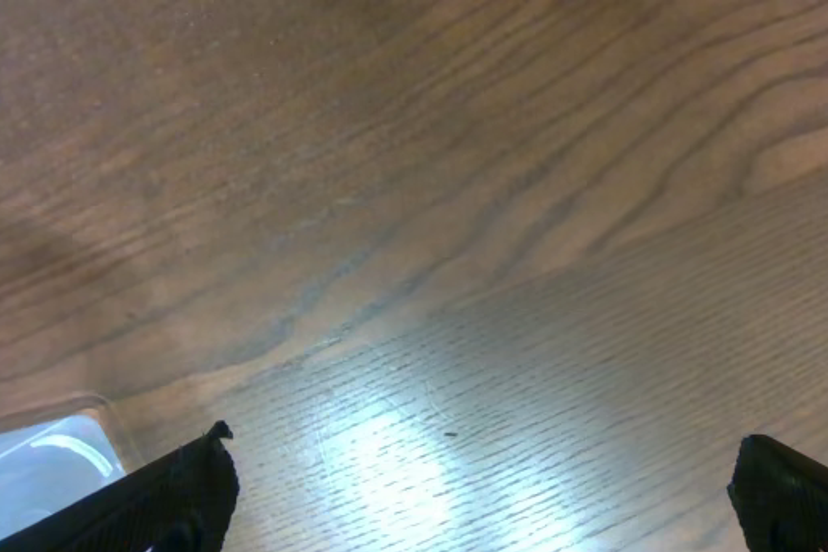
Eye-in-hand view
Looking at the image, is the container at (34, 459) situated on the gripper's left or right?
left
Question for the scene: gripper goes 30 cm ahead in its facing direction — is the container at (34, 459) still beyond it? (yes/no)
no
